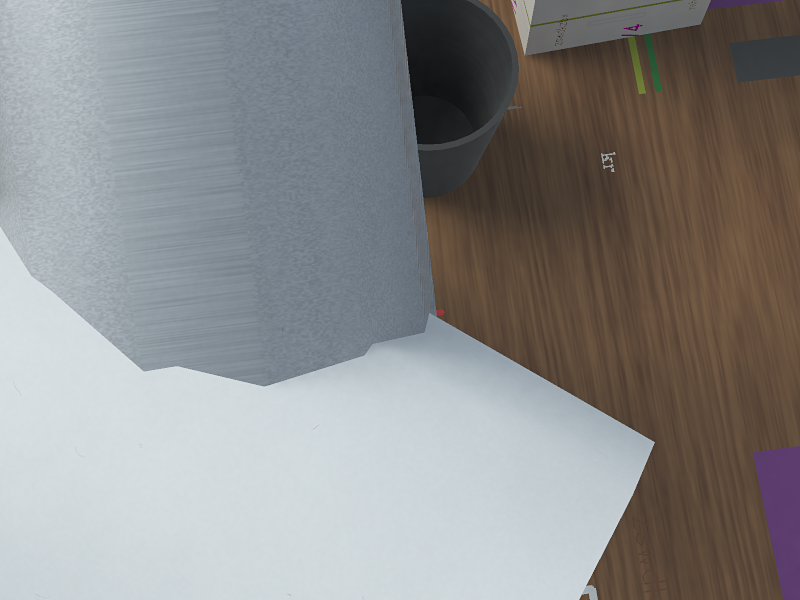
Which is the more distant of the surface at (431, 53) and the surface at (250, 513)? Reply in plain English.
Given the surface at (431, 53) and the surface at (250, 513), the farther one from the lens is the surface at (431, 53).
Which one is less deep in the scene, the surface at (422, 259) or the surface at (508, 115)? Reply in plain English.
Between the surface at (508, 115) and the surface at (422, 259), the nearer to the camera turns out to be the surface at (422, 259).
How far does the camera sit from the surface at (697, 75)? Measure in inches. Reply in plain English.
The distance from the camera to the surface at (697, 75) comes out to 30.4 inches.
Please report the distance between the lens and the surface at (451, 10). Measure in inches. Reply in plain English.
The surface at (451, 10) is at a depth of 27.3 inches.
Is the surface at (545, 518) more distant from the camera than 5.6 inches? Write 1 for yes and 0 for no.
1
How far from the surface at (250, 513) is the surface at (508, 115)? Measure in inches. Reply in plain English.
The distance separating the surface at (508, 115) and the surface at (250, 513) is roughly 23.3 inches.
